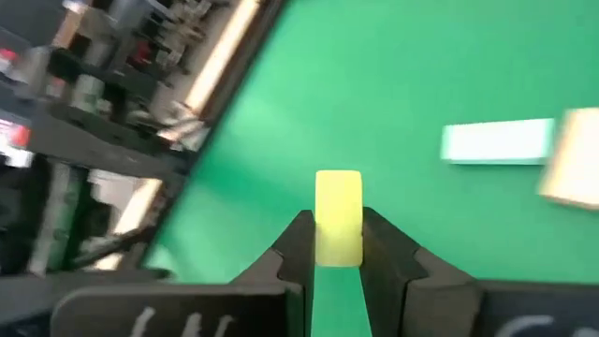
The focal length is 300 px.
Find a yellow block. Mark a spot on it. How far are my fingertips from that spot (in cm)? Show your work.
Where the fingertips would meet: pixel (330, 221), depth ~ 10.9 cm
Yellow block: pixel (338, 210), depth ~ 9.7 cm
Forward = object depth - fingertip depth = 9.7 - 10.9 = -1.2 cm
Right of the fingertips ~ 0.1 cm
Down from the fingertips ~ -0.6 cm
Straight-line distance = sqrt(forward**2 + right**2 + down**2) = sqrt((-1.2)**2 + 0.1**2 + (-0.6)**2) = 1.3 cm
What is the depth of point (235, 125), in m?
0.504
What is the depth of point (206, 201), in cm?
48.3
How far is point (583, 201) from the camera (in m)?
0.177
